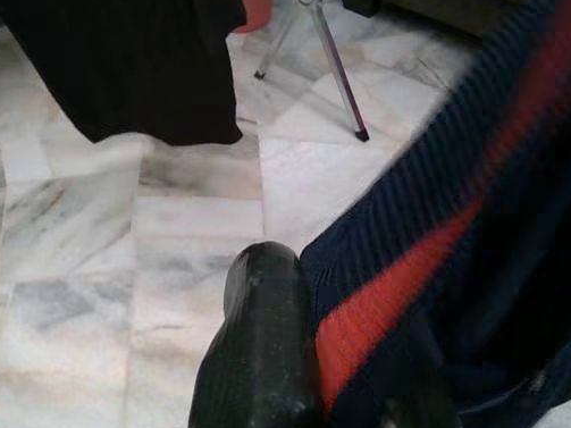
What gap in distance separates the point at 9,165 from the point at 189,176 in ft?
1.552

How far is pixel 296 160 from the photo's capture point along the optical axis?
3.633 feet

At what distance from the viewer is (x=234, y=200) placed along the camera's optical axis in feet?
3.377

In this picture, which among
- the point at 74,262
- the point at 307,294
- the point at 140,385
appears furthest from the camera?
the point at 74,262

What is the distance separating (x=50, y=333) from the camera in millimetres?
844

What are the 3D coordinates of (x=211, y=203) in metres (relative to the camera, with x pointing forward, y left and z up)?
(1.026, 0.166, 0.022)

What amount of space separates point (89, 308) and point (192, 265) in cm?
21.6

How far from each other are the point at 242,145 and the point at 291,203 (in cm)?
22.4

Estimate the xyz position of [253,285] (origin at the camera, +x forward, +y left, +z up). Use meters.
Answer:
(0.070, 0.005, -0.011)

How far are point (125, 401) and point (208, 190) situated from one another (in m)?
0.484

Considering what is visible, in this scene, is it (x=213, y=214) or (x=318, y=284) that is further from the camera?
(x=213, y=214)

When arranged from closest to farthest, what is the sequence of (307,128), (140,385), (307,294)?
1. (307,294)
2. (140,385)
3. (307,128)

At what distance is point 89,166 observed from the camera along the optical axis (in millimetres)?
1116

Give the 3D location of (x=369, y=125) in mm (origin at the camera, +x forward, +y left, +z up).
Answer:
(1187, -213, 225)

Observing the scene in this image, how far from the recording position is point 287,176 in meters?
1.075

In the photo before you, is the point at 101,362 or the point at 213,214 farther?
the point at 213,214

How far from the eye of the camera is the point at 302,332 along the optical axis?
62 millimetres

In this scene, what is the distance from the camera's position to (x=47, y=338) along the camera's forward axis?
0.837 meters

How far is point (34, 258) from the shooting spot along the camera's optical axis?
950 millimetres

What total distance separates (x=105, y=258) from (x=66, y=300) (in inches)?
4.44

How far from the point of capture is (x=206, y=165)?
1.102 m

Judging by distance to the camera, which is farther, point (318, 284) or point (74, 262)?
point (74, 262)

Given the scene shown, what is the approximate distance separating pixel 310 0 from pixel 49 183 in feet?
2.428
